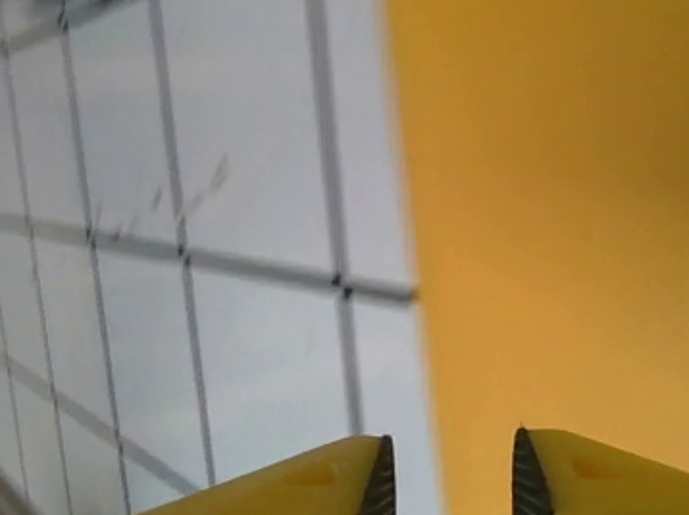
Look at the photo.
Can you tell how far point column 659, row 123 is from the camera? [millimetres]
126 millimetres.
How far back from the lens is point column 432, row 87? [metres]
0.170 metres.
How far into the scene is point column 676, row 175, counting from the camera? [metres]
0.126 metres.
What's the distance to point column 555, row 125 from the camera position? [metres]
0.145 metres.
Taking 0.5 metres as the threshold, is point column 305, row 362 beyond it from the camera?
No.
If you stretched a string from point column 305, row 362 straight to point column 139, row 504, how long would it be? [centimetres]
19.0 centimetres.
